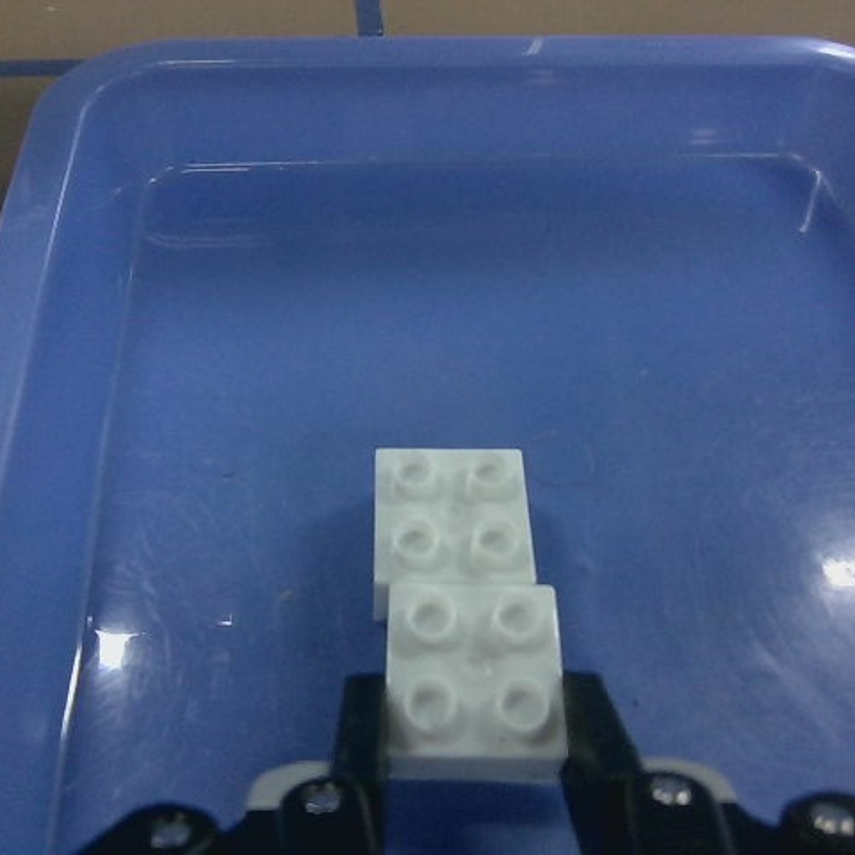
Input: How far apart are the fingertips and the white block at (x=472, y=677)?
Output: 1.8 centimeters
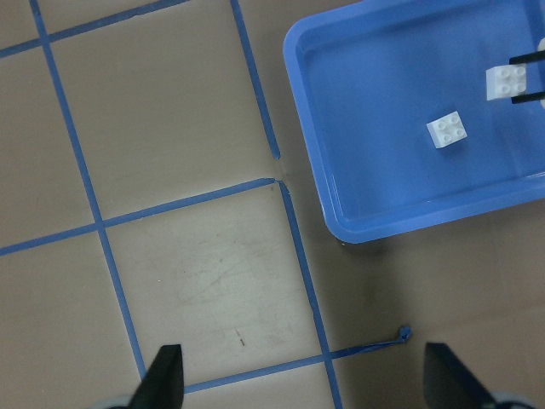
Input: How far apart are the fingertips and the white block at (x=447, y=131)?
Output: 38.6 centimeters
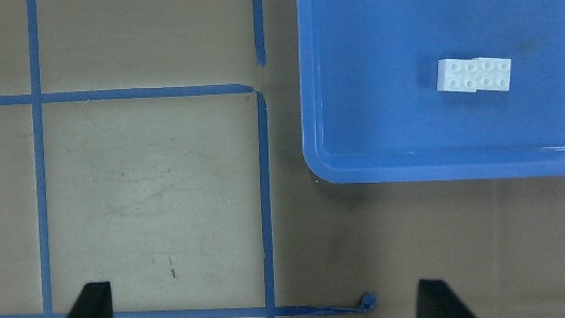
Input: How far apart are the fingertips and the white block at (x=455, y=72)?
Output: 41.0 centimeters
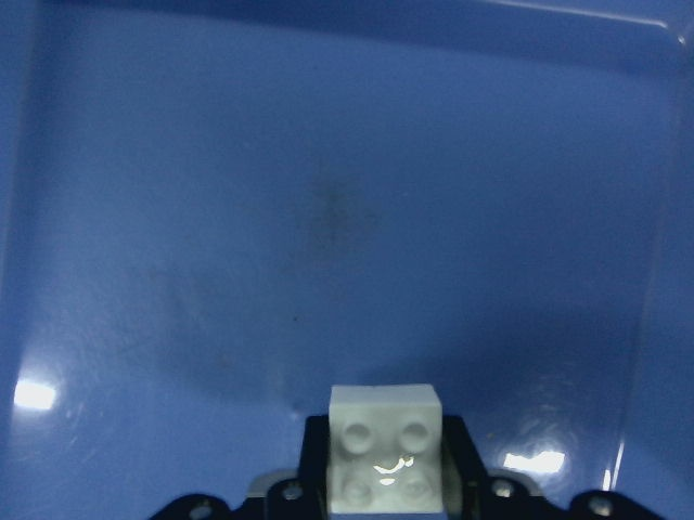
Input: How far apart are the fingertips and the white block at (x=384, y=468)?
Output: 1.7 centimeters
